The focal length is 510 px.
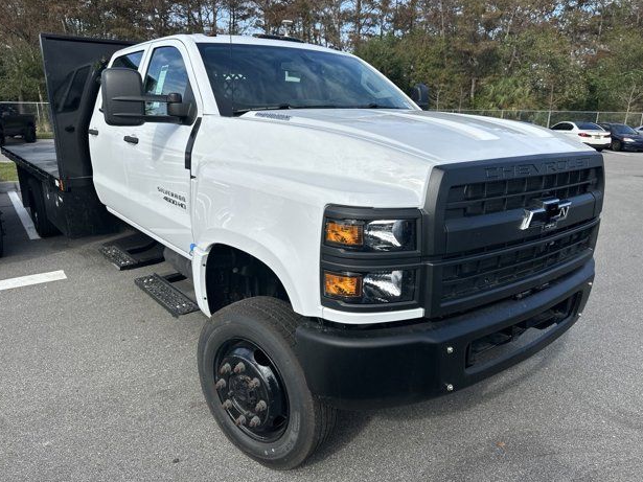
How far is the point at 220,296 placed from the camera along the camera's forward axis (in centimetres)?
300

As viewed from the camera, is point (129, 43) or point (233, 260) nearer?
point (233, 260)

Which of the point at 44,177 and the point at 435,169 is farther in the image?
the point at 44,177

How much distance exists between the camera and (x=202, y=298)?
2849mm

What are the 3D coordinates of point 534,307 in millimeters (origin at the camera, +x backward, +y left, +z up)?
(-2356, -993, -312)

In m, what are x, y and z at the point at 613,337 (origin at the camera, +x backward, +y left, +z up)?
(-3.88, -2.24, -0.74)

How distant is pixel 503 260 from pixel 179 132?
2.02 meters

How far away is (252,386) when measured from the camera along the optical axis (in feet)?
7.83

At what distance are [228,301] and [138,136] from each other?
57.1 inches

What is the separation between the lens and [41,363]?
11.2 feet

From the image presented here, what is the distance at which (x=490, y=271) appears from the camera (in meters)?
2.19

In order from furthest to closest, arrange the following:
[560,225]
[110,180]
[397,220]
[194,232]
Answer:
[110,180] → [194,232] → [560,225] → [397,220]

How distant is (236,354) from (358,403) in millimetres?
691

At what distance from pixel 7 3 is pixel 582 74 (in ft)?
119

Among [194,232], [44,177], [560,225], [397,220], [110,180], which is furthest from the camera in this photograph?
[44,177]

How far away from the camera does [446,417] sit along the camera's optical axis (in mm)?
2886

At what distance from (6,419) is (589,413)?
130 inches

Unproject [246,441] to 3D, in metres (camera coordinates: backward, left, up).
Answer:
(-2.50, 0.37, -0.99)

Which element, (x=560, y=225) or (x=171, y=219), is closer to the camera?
(x=560, y=225)

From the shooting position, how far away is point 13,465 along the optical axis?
96.7 inches

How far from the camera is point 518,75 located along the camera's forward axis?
35.5m

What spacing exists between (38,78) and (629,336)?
100 ft

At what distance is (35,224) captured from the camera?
21.3ft
